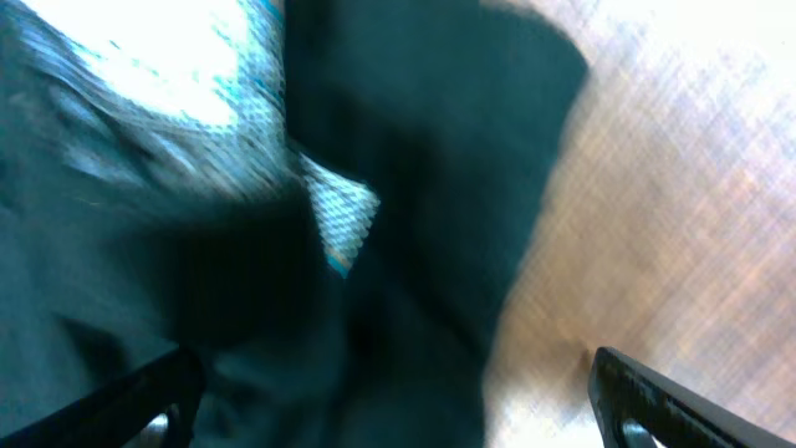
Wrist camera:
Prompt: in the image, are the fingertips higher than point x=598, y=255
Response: no

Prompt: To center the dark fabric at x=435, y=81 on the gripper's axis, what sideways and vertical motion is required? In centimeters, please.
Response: right by 1.0 and up by 6.0

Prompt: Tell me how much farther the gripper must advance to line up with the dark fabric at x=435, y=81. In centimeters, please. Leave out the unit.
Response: 3.2

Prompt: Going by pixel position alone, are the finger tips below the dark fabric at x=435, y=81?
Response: yes

